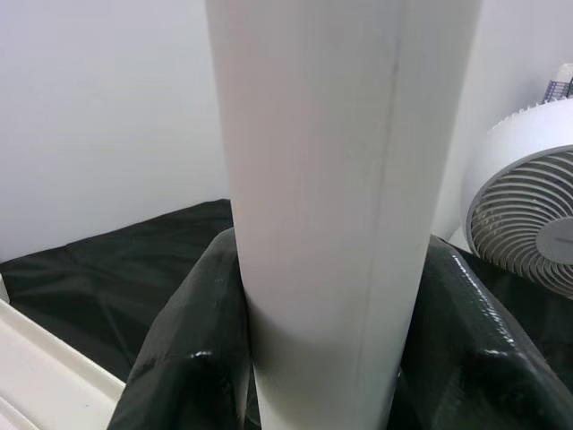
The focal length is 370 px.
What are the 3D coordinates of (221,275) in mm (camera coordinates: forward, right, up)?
(65, -12, -11)

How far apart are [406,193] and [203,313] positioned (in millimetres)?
36

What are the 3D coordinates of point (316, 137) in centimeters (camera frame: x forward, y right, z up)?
(5.2, 0.4, 1.1)

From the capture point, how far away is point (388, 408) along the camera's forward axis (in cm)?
8.1

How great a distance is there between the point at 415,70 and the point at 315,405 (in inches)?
2.48

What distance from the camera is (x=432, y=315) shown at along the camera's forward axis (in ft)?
0.206

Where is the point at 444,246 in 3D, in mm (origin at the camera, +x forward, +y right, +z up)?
(74, 32, -6)

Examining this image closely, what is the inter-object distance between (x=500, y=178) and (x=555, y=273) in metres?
0.155

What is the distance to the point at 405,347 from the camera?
73 mm

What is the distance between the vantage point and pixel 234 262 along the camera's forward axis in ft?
0.228

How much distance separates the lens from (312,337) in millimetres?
63

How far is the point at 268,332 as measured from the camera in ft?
0.224

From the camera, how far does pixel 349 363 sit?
65mm

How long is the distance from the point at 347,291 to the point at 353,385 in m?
0.022

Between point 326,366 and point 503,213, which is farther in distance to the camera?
point 503,213

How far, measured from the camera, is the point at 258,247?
2.39 inches

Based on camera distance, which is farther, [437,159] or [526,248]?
[526,248]

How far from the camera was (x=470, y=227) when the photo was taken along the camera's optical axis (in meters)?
0.537
